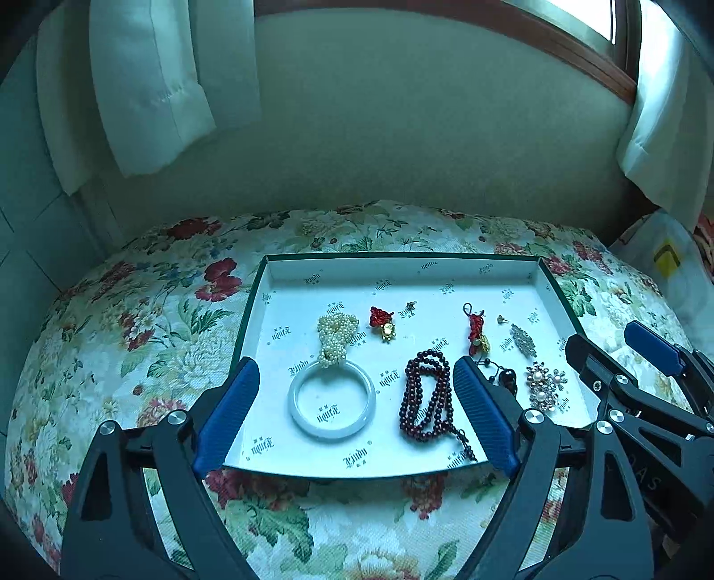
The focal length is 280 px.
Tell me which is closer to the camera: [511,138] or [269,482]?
[269,482]

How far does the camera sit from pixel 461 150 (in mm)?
425

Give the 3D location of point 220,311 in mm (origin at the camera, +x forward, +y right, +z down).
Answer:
(276, -150, 26)

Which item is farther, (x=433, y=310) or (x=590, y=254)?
(x=590, y=254)

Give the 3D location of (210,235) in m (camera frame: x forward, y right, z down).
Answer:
(0.409, -0.245, -0.088)

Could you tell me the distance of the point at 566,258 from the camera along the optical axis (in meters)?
0.381

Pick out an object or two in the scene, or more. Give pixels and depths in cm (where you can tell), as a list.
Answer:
- small red knot charm [383,322]: 25.7 cm
- pearl strand [336,337]
- pale bangle [331,398]
- dark red bead string [426,395]
- floral bedspread [134,339]: 24.1 cm
- shallow white box [402,270]: 30.1 cm

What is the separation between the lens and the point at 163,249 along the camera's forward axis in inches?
15.17

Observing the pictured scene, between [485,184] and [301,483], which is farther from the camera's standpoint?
[485,184]

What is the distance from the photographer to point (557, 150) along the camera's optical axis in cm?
40.5

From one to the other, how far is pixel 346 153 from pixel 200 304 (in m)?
0.327

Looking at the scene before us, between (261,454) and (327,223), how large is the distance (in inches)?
12.90

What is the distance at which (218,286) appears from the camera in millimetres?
318

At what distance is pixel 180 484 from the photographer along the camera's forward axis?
0.044 m

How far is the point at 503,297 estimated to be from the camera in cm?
28.9

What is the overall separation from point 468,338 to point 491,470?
12.4cm

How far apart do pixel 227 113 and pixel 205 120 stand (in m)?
0.039

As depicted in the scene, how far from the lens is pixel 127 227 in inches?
17.73
